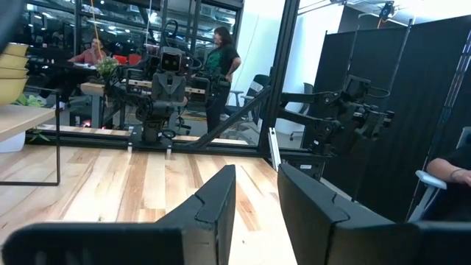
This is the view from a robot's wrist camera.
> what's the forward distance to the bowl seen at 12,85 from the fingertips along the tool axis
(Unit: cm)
24.3 centimetres from the fingertips.
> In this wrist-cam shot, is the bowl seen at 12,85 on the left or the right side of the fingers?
Should be left.
